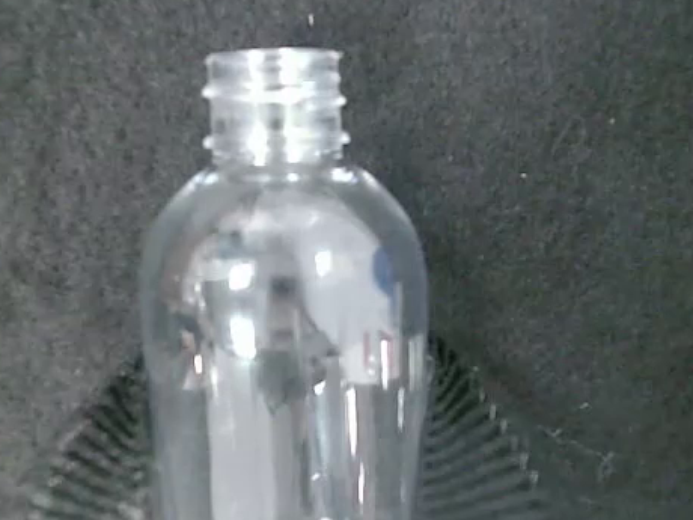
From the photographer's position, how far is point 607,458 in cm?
13.6

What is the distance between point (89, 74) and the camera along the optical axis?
0.113 metres

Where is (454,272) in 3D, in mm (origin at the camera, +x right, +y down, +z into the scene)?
(20, 2, 125)

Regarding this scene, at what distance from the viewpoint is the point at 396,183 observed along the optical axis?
121mm

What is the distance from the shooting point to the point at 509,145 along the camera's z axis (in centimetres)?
12.1

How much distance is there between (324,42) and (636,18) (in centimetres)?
5.4

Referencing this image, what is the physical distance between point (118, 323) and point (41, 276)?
0.050ft

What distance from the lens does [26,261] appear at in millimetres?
118

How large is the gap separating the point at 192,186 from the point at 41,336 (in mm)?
38

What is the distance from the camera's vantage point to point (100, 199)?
4.60 inches

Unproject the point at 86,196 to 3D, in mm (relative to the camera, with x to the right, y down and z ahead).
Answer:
(-45, -11, 117)

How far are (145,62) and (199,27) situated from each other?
0.42 inches

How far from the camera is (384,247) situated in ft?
0.427

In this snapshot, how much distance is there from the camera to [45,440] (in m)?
0.125

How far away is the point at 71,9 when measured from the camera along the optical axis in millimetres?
110

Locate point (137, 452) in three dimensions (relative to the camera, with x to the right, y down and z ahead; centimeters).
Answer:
(-3.5, 3.3, 11.5)

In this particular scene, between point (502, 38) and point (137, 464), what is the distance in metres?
0.094

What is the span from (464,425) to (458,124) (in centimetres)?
5.2
